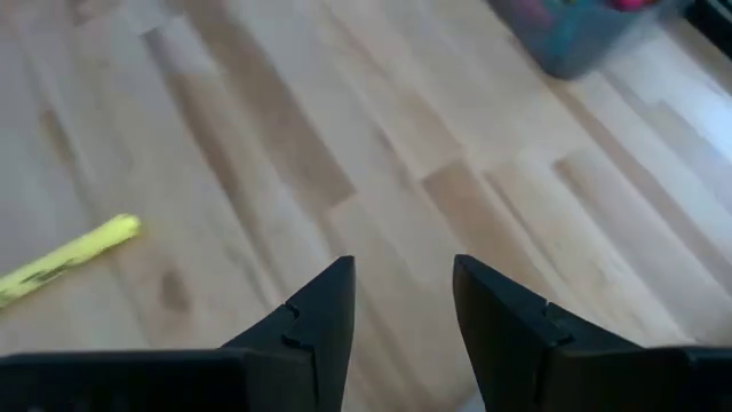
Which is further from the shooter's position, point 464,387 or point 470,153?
point 470,153

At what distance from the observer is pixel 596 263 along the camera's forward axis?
26.3cm

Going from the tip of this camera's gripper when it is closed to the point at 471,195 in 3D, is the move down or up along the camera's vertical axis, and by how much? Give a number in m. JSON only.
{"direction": "up", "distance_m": 0.028}

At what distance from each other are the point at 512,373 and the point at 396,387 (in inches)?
7.73

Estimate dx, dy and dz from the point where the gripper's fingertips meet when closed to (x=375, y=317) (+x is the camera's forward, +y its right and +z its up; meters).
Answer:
(0.149, -0.009, -0.058)

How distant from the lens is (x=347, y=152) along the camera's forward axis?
0.29 meters

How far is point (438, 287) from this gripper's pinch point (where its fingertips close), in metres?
0.16

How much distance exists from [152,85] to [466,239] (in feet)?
0.95

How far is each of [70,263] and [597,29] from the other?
1.328ft

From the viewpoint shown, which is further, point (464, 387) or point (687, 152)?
point (687, 152)

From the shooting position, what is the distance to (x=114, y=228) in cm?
26.6

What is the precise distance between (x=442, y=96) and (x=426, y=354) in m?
0.20

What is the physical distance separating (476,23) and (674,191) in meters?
0.21

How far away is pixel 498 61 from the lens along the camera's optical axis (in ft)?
1.01

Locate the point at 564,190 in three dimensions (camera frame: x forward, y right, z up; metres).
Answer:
(0.278, 0.145, 0.013)

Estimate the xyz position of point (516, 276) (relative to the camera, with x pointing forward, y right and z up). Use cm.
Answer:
(26.3, 10.2, -4.9)

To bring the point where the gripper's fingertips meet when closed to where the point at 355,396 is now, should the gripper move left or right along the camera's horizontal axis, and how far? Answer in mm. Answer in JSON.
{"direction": "left", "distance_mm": 23}

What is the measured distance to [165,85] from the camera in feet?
1.02

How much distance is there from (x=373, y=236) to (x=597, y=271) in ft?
0.53

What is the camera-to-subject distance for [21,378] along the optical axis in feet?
0.11

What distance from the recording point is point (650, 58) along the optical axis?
1.003ft

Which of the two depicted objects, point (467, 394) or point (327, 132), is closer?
point (467, 394)

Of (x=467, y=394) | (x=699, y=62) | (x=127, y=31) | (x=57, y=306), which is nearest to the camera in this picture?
(x=467, y=394)

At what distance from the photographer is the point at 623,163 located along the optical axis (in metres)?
0.28

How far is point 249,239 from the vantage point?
0.28m

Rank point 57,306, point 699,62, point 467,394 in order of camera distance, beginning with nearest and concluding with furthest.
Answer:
point 467,394
point 57,306
point 699,62

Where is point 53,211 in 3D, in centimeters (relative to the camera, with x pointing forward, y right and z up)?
(28.5, -25.0, -0.3)
